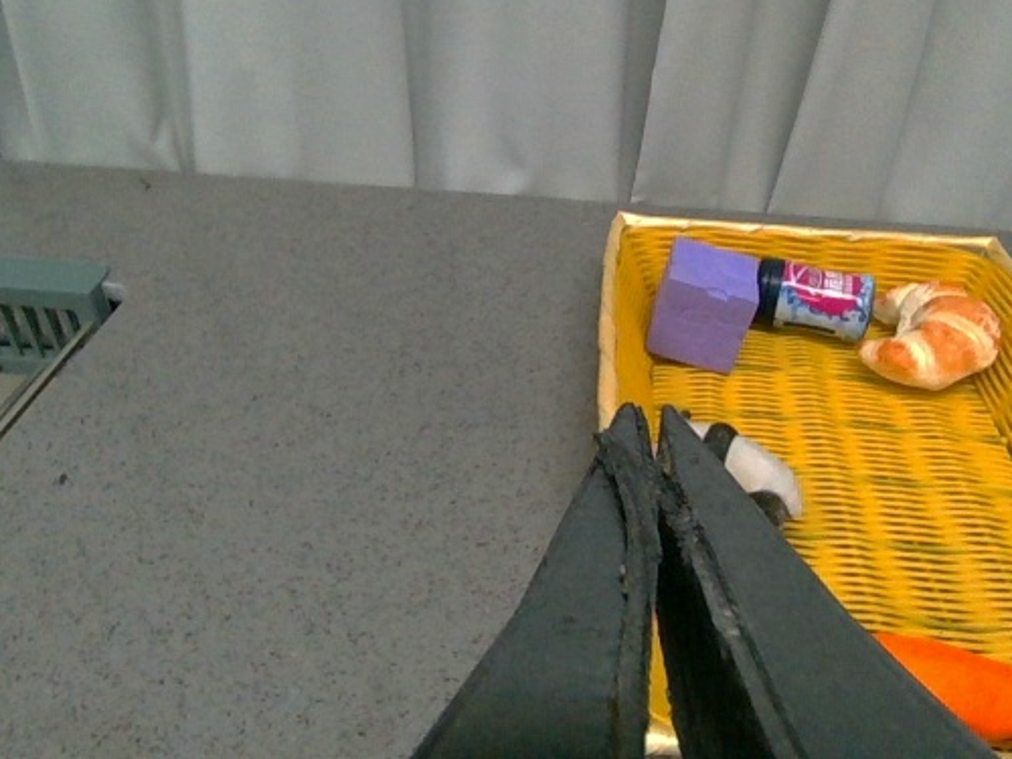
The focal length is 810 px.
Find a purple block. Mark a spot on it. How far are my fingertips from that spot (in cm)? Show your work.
Where the fingertips would meet: pixel (643, 432), depth ~ 10.2 cm
Purple block: pixel (709, 298), depth ~ 50.6 cm
Forward = object depth - fingertip depth = 50.6 - 10.2 = 40.4 cm
Right of the fingertips ~ 8.2 cm
Down from the fingertips ~ -1.0 cm
Total distance = sqrt(forward**2 + right**2 + down**2) = sqrt(40.4**2 + 8.2**2 + (-1.0)**2) = 41.2 cm
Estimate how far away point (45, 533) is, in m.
0.413
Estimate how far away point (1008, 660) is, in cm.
37.6
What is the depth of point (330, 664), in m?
0.362
